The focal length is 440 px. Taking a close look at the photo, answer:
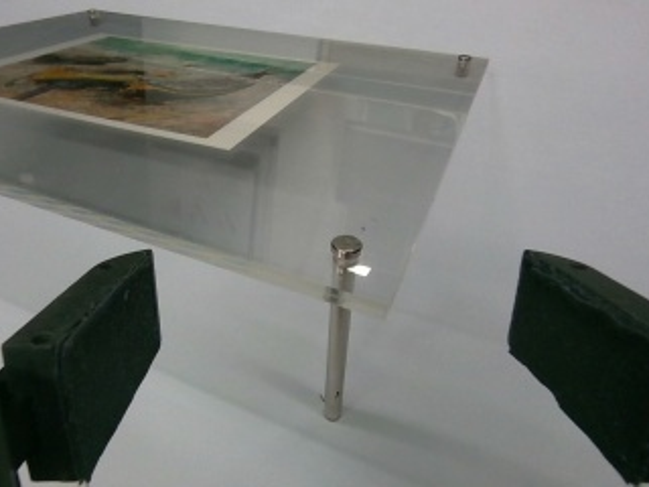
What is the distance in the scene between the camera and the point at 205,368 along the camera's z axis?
6.28 inches

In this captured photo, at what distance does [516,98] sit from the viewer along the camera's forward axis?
263mm

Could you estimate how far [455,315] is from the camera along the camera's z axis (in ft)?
0.56

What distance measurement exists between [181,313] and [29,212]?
0.11 metres

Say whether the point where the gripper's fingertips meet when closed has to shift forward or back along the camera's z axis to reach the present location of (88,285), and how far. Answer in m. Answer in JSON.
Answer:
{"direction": "back", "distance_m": 0.036}

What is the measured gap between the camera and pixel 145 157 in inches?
6.09

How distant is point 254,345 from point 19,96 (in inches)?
6.24

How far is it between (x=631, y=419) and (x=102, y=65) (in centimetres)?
26.6

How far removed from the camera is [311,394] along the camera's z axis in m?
0.15

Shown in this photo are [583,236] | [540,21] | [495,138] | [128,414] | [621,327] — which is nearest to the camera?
[621,327]

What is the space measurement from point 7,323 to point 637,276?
0.26 metres

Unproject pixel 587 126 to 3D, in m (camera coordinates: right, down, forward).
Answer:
(0.139, -0.062, 0.242)

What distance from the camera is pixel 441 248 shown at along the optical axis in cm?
19.2

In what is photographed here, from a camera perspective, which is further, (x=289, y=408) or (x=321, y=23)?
(x=321, y=23)

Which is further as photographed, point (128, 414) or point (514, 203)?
point (514, 203)

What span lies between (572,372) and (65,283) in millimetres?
190

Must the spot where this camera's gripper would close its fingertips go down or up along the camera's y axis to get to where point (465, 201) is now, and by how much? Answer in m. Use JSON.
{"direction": "up", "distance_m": 0.026}

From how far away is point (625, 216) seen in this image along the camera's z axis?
201 millimetres

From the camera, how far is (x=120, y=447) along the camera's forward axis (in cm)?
14.2

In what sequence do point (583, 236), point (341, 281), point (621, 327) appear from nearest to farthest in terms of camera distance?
point (621, 327) < point (341, 281) < point (583, 236)

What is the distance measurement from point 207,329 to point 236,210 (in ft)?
0.20

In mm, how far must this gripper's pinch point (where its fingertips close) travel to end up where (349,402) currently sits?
61

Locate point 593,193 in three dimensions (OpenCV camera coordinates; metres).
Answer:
(0.124, -0.023, 0.211)

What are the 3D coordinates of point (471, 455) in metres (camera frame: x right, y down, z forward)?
(0.045, 0.066, 0.139)

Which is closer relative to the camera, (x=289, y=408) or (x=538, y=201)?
(x=289, y=408)

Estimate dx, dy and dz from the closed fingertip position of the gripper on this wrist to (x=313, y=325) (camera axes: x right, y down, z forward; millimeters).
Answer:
(-6, 25, 57)

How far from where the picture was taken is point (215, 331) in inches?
6.66
